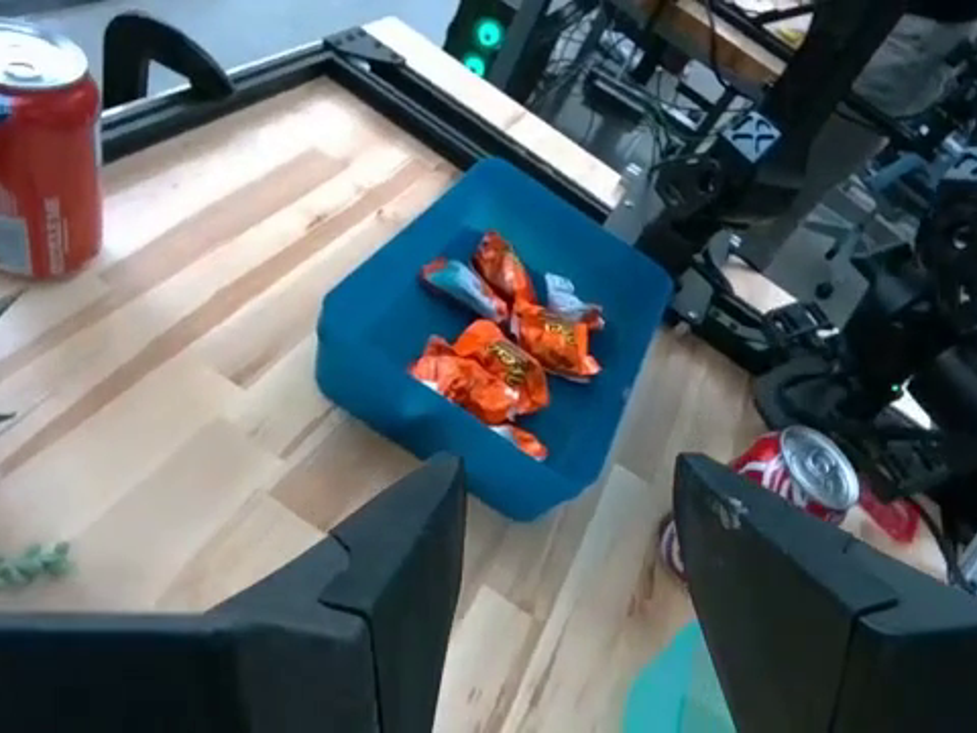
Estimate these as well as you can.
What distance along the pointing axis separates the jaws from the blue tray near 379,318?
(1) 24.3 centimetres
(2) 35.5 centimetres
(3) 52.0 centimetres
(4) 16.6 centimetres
2
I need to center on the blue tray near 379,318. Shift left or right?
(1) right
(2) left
2
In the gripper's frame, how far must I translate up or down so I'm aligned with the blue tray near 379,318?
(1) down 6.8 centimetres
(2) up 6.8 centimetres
1
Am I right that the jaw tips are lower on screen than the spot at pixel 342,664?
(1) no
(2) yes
1
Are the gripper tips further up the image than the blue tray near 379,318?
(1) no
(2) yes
1
